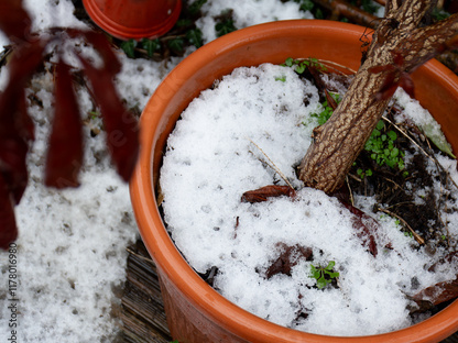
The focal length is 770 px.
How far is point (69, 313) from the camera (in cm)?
87.5
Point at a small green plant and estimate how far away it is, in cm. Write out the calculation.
Location: (384, 147)
Opposite edges: (374, 129), (399, 168)
Size in the image = sqrt((399 - 374)^2 + (168 - 129)^2) = 46 px
Real size ≈ 4.7 cm
Distance from the camera = focal length * real size / size in the image = 770 * 4.7 / 46 = 78.7 cm
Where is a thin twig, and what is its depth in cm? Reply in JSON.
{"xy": [426, 154], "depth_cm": 78.7}
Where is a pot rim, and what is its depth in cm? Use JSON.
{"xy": [295, 336], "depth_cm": 63.9}
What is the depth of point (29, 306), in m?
0.874
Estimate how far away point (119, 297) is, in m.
0.888
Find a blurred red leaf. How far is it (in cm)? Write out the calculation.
Location: (64, 134)
Opposite edges: (63, 187), (65, 64)
Size in the image = sqrt((65 - 63)^2 + (187 - 64)^2) = 123 px
Real size ≈ 7.8 cm
Distance from the camera = focal length * real size / size in the image = 770 * 7.8 / 123 = 48.8 cm
